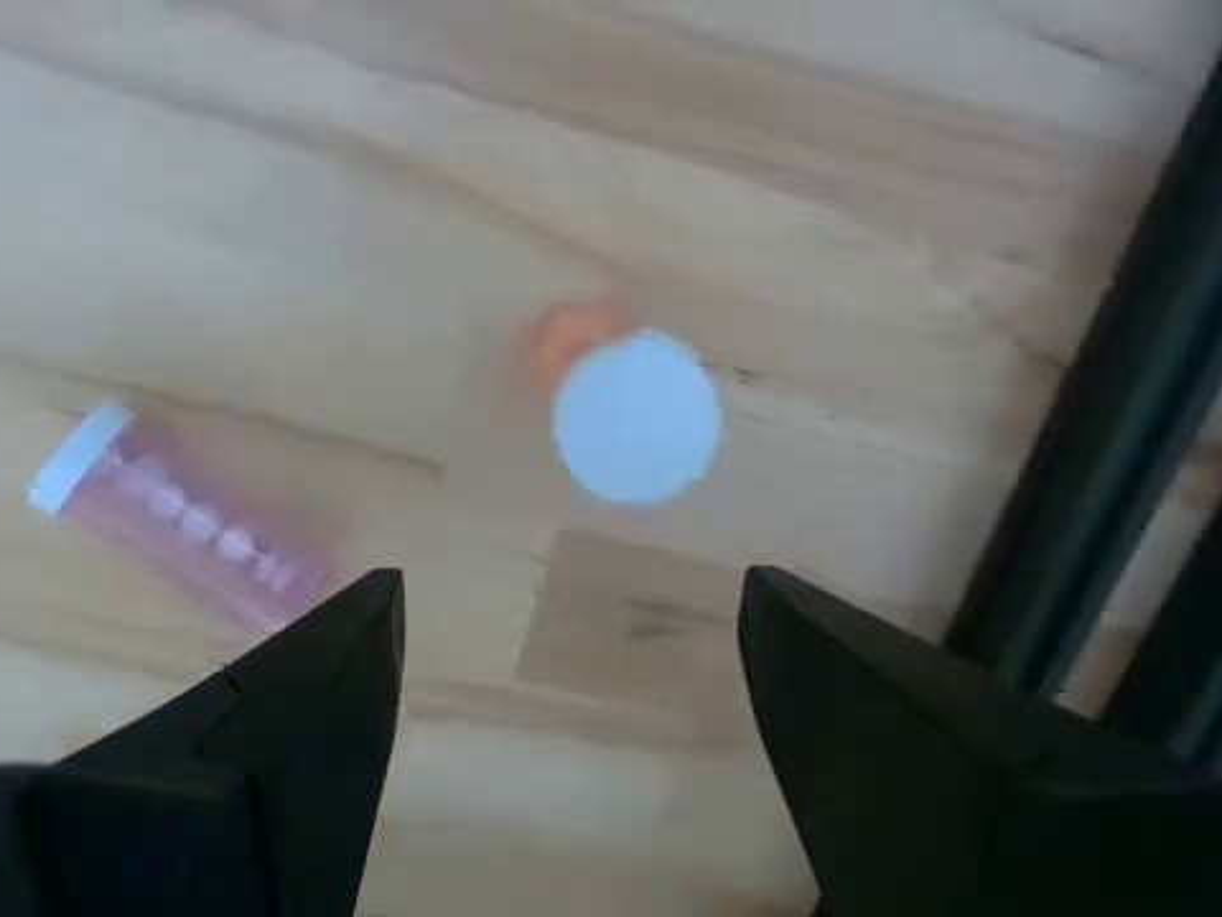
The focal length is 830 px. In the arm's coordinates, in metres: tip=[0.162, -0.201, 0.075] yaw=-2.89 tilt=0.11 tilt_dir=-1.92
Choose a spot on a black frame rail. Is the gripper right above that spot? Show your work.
Black frame rail: pixel (1139, 334)
Going straight down, the gripper lands at: (522, 444)
Gap right in the picture ≈ 0.133 m
Gap up in the picture ≈ 0.027 m
Picture right, in the arm's axes = (cos(yaw), sin(yaw)) = (cos(-2.89), sin(-2.89)) = (-0.969, -0.249)
Picture up, in the arm's axes = (-sin(yaw), cos(yaw)) = (0.249, -0.969)
Move = gap right × picture right + gap up × picture up = 0.133 × (-0.969, -0.249) + 0.027 × (0.249, -0.969) = (-0.122, -0.059) m
Goal = tip + move = (0.162, -0.201) + (-0.122, -0.059) = (0.040, -0.260) m
Distance to move = √((-0.122)² + (-0.059)²) = 0.136 m
Lined up (within 0.02 m)? 0.136 ≥ 0.02, so no
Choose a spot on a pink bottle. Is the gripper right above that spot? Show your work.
Pink bottle: pixel (179, 518)
Going straight down, the gripper lands at: (522, 444)
Gap right in the picture ≈ -0.081 m
Gap up in the picture ≈ -0.017 m
Picture right, in the arm's axes = (cos(yaw), sin(yaw)) = (cos(-2.89), sin(-2.89)) = (-0.969, -0.249)
Picture up, in the arm's axes = (-sin(yaw), cos(yaw)) = (0.249, -0.969)
Move = gap right × picture right + gap up × picture up = -0.081 × (-0.969, -0.249) + (-0.017) × (0.249, -0.969) = (0.074, 0.037) m
Goal = tip + move = (0.162, -0.201) + (0.074, 0.037) = (0.236, -0.164) m
Distance to move = √(0.074² + 0.037²) = 0.083 m
Lined up (within 0.02 m)? 0.083 ≥ 0.02, so no
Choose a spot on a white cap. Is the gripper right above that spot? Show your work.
White cap: pixel (635, 413)
Going straight down, the gripper lands at: (522, 444)
Gap right in the picture ≈ 0.011 m
Gap up in the picture ≈ 0.020 m
Picture right, in the arm's axes = (cos(yaw), sin(yaw)) = (cos(-2.89), sin(-2.89)) = (-0.969, -0.249)
Picture up, in the arm's axes = (-sin(yaw), cos(yaw)) = (0.249, -0.969)
Move = gap right × picture right + gap up × picture up = 0.011 × (-0.969, -0.249) + 0.020 × (0.249, -0.969) = (-0.006, -0.022) m
Goal = tip + move = (0.162, -0.201) + (-0.006, -0.022) = (0.156, -0.223) m
Distance to move = √((-0.006)² + (-0.022)²) = 0.023 m
Lined up (within 0.02 m)? 0.023 ≥ 0.02, so no
